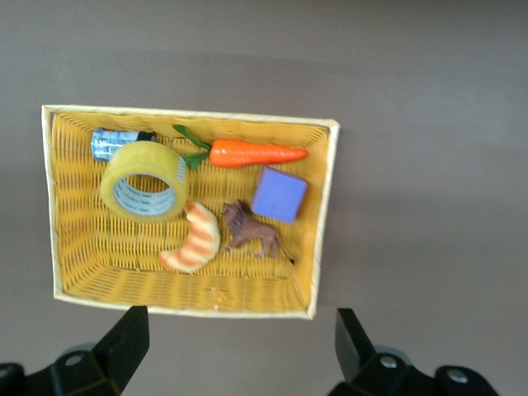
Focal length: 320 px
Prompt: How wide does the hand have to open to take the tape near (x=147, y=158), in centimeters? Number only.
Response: 11

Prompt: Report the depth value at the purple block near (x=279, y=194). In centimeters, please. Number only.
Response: 44

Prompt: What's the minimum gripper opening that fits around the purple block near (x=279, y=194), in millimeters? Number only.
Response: 64

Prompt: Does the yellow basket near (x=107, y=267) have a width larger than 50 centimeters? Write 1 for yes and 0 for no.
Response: 0

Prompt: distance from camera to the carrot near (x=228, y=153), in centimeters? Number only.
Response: 45

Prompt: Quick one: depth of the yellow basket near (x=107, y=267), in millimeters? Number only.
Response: 505

